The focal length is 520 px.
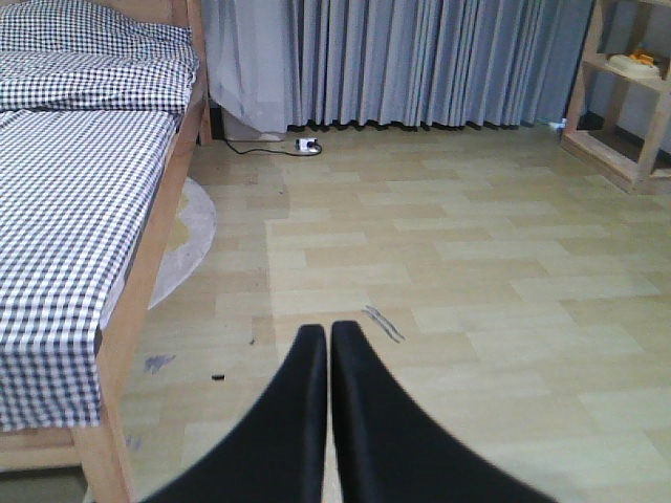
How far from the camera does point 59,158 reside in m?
1.307

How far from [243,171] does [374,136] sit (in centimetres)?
87.8

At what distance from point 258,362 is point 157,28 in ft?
5.769

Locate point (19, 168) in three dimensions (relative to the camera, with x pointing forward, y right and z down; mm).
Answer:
(1238, -716, -146)

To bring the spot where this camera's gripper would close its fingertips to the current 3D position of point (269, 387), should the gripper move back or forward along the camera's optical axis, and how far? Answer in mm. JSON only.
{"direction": "back", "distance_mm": 31}

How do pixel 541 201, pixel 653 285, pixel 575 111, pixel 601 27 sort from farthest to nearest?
pixel 575 111, pixel 601 27, pixel 541 201, pixel 653 285

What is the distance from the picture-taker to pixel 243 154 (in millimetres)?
2690

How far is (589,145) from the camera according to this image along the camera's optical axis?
275.7 centimetres

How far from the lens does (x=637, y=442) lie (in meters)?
1.222

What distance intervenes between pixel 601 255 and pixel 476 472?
6.990 feet

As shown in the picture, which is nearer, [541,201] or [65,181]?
[65,181]

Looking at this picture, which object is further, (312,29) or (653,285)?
(312,29)

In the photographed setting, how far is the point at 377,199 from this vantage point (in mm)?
2283

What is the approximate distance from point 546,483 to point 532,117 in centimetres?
249.9

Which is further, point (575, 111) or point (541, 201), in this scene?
point (575, 111)

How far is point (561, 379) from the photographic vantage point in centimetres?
138.4

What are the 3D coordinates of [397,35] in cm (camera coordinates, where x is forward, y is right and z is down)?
(283.7, 40.5, -106.0)

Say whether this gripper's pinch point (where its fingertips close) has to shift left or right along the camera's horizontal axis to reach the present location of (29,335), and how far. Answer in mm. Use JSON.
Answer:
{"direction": "left", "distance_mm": 450}

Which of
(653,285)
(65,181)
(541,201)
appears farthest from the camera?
(541,201)

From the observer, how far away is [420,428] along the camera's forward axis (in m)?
0.076

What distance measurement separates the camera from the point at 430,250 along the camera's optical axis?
6.323 feet

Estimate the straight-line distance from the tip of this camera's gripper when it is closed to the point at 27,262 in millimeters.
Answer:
931

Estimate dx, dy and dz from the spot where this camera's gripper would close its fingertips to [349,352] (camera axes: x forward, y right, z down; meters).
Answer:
(-0.020, 0.005, -0.006)

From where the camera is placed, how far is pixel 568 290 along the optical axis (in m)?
1.740

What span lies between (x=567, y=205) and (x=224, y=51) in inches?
70.41

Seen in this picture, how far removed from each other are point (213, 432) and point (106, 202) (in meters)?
0.567

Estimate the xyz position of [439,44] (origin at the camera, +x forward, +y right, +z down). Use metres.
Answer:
(2.877, 0.641, -1.023)
